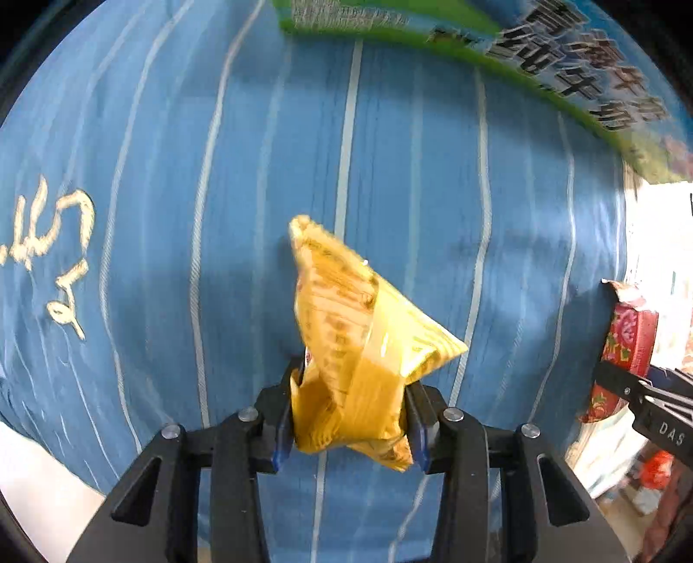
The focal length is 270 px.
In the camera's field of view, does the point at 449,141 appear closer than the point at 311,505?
Yes

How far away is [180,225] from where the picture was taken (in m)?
0.085

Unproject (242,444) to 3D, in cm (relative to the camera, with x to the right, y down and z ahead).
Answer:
(-2.9, 4.1, 6.0)

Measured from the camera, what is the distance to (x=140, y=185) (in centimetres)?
8.1

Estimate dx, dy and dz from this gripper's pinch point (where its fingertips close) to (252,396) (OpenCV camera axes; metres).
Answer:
(-0.039, 0.006, -0.033)

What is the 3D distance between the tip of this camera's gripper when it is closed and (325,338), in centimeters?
5.8

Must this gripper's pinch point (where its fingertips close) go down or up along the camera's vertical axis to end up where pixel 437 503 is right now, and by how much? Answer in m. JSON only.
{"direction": "down", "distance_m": 0.087}

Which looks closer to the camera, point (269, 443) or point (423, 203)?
point (269, 443)

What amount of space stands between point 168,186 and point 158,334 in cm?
6.1

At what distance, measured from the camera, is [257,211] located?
8.7 cm

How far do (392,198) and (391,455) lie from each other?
9.6 cm

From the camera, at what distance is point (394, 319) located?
3.21 inches

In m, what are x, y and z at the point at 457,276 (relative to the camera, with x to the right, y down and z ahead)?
(0.041, -0.007, 0.094)

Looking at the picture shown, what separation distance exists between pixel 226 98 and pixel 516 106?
5.09 inches

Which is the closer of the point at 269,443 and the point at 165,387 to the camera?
the point at 269,443

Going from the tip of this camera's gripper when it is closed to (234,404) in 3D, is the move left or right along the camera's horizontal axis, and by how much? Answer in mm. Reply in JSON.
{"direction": "left", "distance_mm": 47}

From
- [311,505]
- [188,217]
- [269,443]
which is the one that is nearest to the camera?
[269,443]

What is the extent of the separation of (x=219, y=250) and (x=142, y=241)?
40 mm

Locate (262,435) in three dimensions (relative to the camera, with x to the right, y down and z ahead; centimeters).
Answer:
(-2.5, 4.1, 6.8)

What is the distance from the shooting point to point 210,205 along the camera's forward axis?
85 mm

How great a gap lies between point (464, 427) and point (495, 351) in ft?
0.149

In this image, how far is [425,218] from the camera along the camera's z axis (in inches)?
3.54

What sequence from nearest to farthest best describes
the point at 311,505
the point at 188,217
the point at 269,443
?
1. the point at 269,443
2. the point at 188,217
3. the point at 311,505

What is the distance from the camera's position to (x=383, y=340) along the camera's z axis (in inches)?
3.09

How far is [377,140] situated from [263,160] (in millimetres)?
42

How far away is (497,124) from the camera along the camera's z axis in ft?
0.278

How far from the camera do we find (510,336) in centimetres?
9.9
